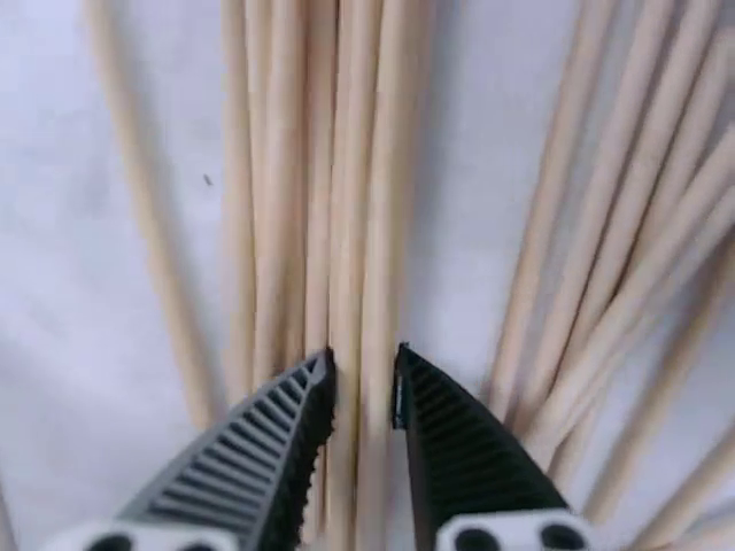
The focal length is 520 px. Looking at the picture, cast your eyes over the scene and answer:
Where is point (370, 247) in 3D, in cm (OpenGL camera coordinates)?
(0.0, 0.6, -10.8)

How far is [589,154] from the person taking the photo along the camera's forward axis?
10.9cm

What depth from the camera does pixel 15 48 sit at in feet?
0.343

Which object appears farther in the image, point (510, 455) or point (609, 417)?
point (609, 417)

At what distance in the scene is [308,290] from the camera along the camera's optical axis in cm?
12.5

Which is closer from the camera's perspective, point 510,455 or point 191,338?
point 510,455

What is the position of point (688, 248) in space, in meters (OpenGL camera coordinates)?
(0.069, 0.006, -0.112)

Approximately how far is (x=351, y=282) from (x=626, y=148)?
0.063 meters

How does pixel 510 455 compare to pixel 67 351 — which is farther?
pixel 67 351

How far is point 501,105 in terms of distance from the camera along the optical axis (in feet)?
0.346

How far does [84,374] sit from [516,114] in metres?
0.123

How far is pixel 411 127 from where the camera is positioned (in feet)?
0.343

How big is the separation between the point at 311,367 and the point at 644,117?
8.8 cm

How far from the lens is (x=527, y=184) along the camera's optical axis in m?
0.111

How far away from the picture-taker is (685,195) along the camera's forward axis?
10.8 centimetres

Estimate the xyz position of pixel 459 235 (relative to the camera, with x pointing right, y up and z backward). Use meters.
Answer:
(0.021, 0.009, -0.116)

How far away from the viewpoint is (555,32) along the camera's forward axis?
3.94 inches

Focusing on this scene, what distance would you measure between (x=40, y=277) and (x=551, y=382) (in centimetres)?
12.7

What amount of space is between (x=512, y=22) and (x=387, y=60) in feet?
0.083

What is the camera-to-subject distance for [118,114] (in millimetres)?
110

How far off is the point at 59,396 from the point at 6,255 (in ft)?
0.131
